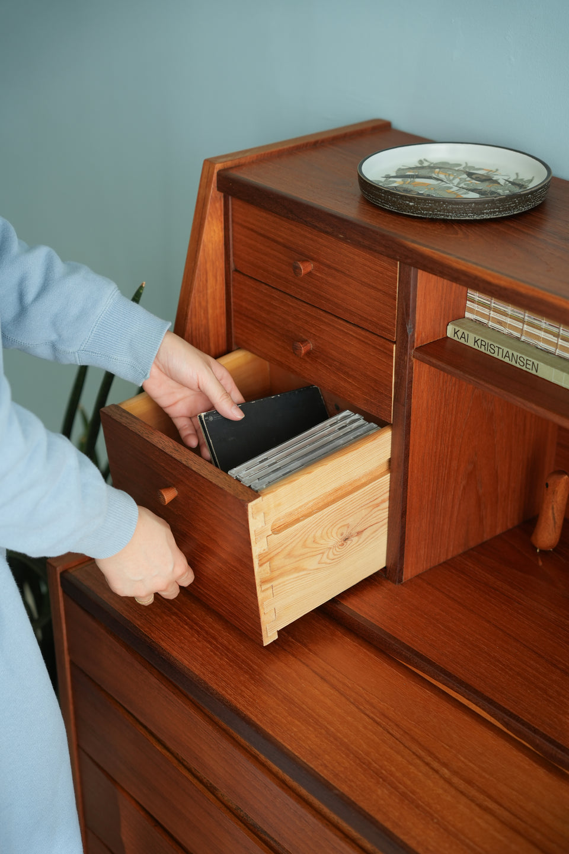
Prompt: Range to the ceramic plate seen at (453,180)? Round it. Spell it out.
Response: One hundred thirteen centimetres.

Prompt: Is the stack of cd case seen at (303,449) in excess of 280 centimetres from the lens? True or false?
Response: False.

Prompt: If you measured straight from the teak drawer front seen at (315,267) to the stack of cd case seen at (303,449) with a ruler, what would you get? Round it. Spell it out.
Response: Seventeen centimetres.

